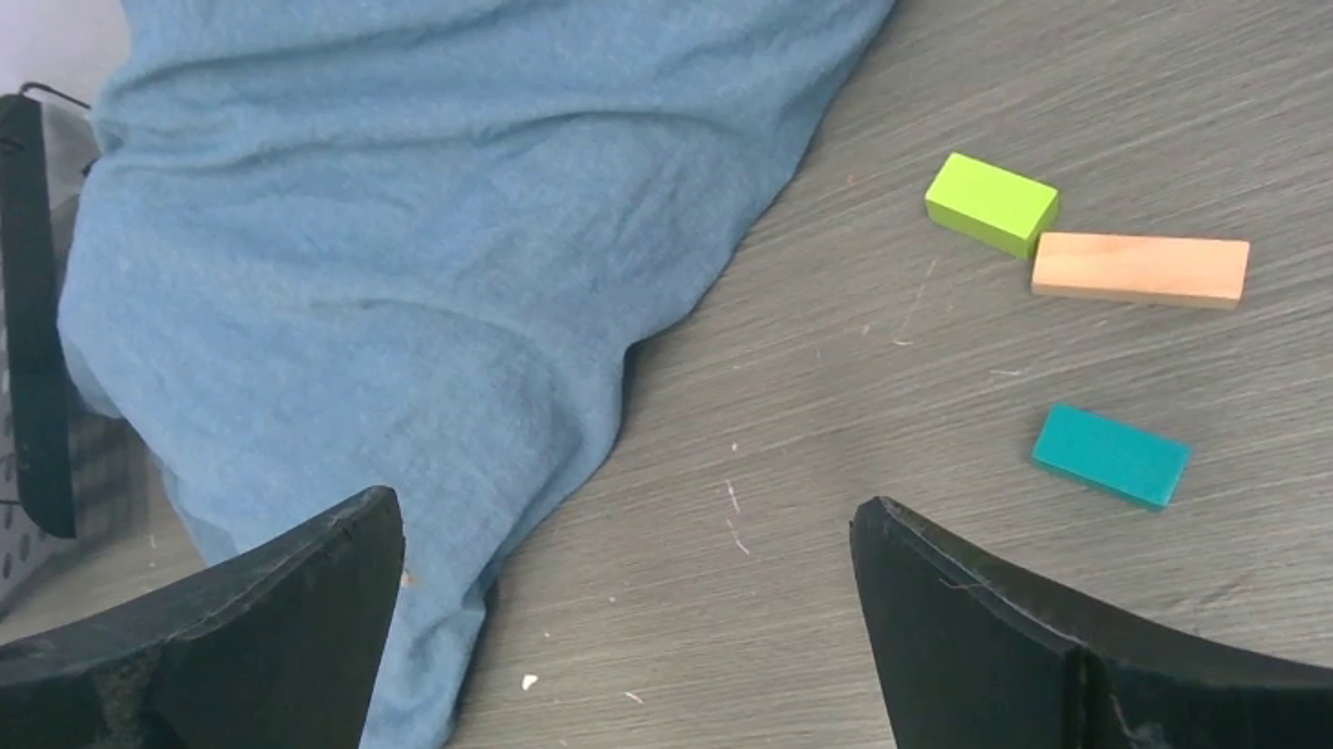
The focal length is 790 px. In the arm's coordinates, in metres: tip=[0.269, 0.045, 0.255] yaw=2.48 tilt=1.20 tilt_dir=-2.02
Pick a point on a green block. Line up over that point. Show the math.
Green block: at (993, 204)
Going straight down, the gripper lands at: (886, 587)
Offset right in the image ≈ 0.065 m
Offset up in the image ≈ 0.161 m
Image right, in the arm's axes = (cos(yaw), sin(yaw)) = (cos(2.48), sin(2.48)) = (-0.789, 0.614)
Image up, in the arm's axes = (-sin(yaw), cos(yaw)) = (-0.614, -0.789)
Move = offset right × image right + offset up × image up = 0.065 × (-0.789, 0.614) + 0.161 × (-0.614, -0.789) = (-0.150, -0.087) m
Goal = tip + move = (0.269, 0.045) + (-0.150, -0.087) = (0.119, -0.042) m
Distance to move = √((-0.150)² + (-0.087)²) = 0.173 m
Lined up before moving (within 0.02 m)? 0.173 ≥ 0.02, so no
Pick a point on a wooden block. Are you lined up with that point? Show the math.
Wooden block: at (1143, 270)
Going straight down, the gripper lands at: (886, 587)
Offset right in the image ≈ 0.116 m
Offset up in the image ≈ 0.122 m
Image right, in the arm's axes = (cos(yaw), sin(yaw)) = (cos(2.48), sin(2.48)) = (-0.789, 0.614)
Image up, in the arm's axes = (-sin(yaw), cos(yaw)) = (-0.614, -0.789)
Move = offset right × image right + offset up × image up = 0.116 × (-0.789, 0.614) + 0.122 × (-0.614, -0.789) = (-0.166, -0.025) m
Goal = tip + move = (0.269, 0.045) + (-0.166, -0.025) = (0.103, 0.020) m
Distance to move = √((-0.166)² + (-0.025)²) = 0.168 m
Lined up (within 0.02 m)? 0.168 ≥ 0.02, so no
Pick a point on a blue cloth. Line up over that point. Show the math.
Blue cloth: at (425, 207)
Going straight down, the gripper lands at: (886, 587)
Offset right in the image ≈ -0.190 m
Offset up in the image ≈ 0.187 m
Image right, in the arm's axes = (cos(yaw), sin(yaw)) = (cos(2.48), sin(2.48)) = (-0.789, 0.614)
Image up, in the arm's axes = (-sin(yaw), cos(yaw)) = (-0.614, -0.789)
Move = offset right × image right + offset up × image up = -0.190 × (-0.789, 0.614) + 0.187 × (-0.614, -0.789) = (0.035, -0.264) m
Goal = tip + move = (0.269, 0.045) + (0.035, -0.264) = (0.304, -0.219) m
Distance to move = √(0.035² + (-0.264)²) = 0.266 m
Lined up before moving (within 0.02 m)? 0.266 ≥ 0.02, so no
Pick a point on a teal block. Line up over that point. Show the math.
Teal block: at (1114, 455)
Going straight down, the gripper lands at: (886, 587)
Offset right in the image ≈ 0.095 m
Offset up in the image ≈ 0.046 m
Image right, in the arm's axes = (cos(yaw), sin(yaw)) = (cos(2.48), sin(2.48)) = (-0.789, 0.614)
Image up, in the arm's axes = (-sin(yaw), cos(yaw)) = (-0.614, -0.789)
Move = offset right × image right + offset up × image up = 0.095 × (-0.789, 0.614) + 0.046 × (-0.614, -0.789) = (-0.103, 0.022) m
Goal = tip + move = (0.269, 0.045) + (-0.103, 0.022) = (0.166, 0.067) m
Distance to move = √((-0.103)² + 0.022²) = 0.105 m
Lined up before moving (within 0.02 m)? 0.105 ≥ 0.02, so no
